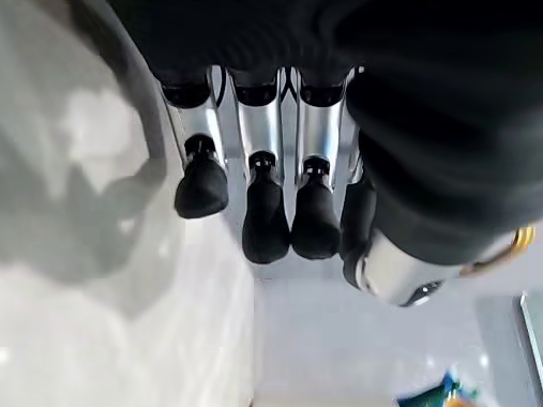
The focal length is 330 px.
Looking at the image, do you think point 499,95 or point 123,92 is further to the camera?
point 123,92

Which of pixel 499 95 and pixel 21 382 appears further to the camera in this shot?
pixel 21 382

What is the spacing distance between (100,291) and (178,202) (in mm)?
40

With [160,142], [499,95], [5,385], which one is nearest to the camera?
[499,95]

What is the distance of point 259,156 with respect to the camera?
14.7 cm

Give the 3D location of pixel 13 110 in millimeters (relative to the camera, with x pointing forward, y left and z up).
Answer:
(70, 51, 18)

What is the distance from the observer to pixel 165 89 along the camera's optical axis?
120 millimetres

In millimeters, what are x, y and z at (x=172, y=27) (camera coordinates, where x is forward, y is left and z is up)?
(77, 22, 39)

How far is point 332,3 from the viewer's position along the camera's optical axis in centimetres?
5.5

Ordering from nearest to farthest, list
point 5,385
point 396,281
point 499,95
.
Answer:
1. point 499,95
2. point 5,385
3. point 396,281

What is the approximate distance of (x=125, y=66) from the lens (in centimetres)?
11.2

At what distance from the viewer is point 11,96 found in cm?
7.0

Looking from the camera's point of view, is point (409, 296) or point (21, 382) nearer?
point (21, 382)

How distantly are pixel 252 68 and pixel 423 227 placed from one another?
0.06 metres

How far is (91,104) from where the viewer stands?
3.73 inches

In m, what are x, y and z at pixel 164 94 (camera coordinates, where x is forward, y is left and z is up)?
(0.123, 0.038, 0.039)

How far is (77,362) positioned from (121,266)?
0.098 ft

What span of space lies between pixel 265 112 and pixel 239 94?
0.47 inches

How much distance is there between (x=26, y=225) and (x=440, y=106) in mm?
83

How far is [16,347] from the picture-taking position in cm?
7.0

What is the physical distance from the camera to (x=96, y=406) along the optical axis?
95 millimetres

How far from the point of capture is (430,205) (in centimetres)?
6.3

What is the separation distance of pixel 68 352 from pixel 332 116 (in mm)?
110
